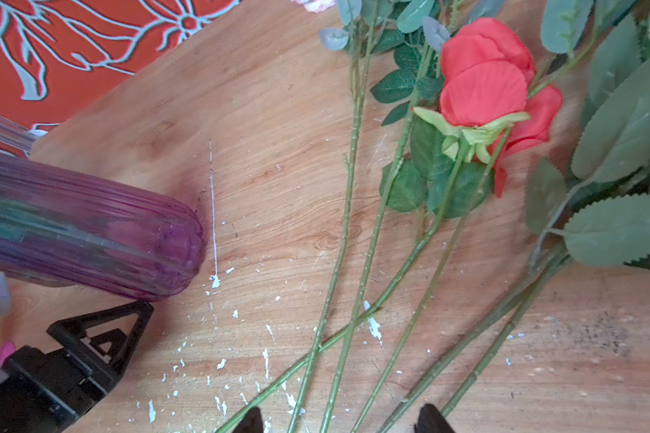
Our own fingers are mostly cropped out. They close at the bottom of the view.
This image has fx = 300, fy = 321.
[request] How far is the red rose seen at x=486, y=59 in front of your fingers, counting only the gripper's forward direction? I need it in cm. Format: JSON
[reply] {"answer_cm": 15.1}
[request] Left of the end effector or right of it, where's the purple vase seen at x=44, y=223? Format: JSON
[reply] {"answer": "left"}
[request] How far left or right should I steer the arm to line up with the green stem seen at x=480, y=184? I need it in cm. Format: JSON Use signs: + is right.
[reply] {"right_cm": 9.1}
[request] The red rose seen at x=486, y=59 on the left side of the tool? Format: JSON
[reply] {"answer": false}
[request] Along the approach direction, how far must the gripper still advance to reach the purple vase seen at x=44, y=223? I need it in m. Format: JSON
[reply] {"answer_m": 0.163}
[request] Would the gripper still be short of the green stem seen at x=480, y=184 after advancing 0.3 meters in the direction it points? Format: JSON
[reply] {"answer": false}
